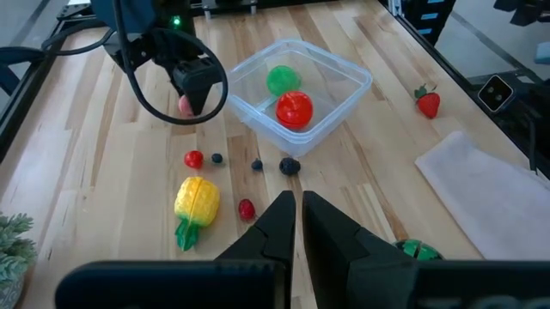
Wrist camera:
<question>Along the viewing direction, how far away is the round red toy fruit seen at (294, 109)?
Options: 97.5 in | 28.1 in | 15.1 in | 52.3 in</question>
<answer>15.1 in</answer>
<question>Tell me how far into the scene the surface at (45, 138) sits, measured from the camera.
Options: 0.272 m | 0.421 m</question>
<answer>0.421 m</answer>
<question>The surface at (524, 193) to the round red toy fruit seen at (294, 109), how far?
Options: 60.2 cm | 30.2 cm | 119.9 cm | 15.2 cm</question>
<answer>30.2 cm</answer>
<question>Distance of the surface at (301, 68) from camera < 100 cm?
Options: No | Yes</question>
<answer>Yes</answer>
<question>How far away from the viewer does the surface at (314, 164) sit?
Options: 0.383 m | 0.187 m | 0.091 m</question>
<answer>0.383 m</answer>
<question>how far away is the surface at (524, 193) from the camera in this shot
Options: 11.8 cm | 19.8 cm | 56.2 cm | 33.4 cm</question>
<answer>33.4 cm</answer>
